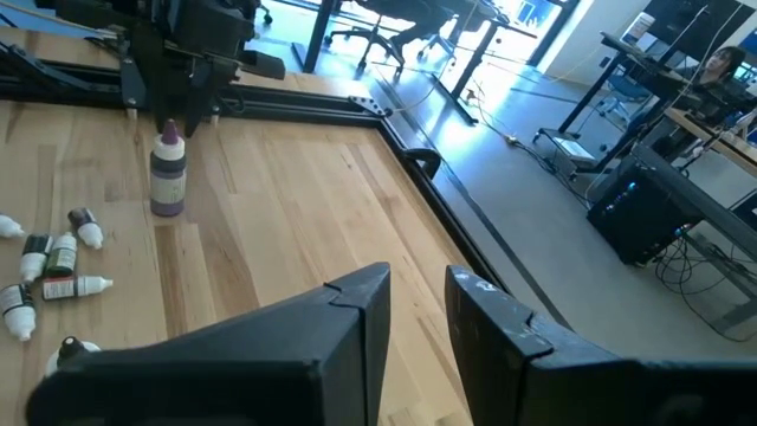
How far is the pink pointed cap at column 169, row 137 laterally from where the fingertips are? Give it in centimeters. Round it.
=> left by 21
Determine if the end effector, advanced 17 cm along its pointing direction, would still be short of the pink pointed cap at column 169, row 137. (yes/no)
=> Yes.
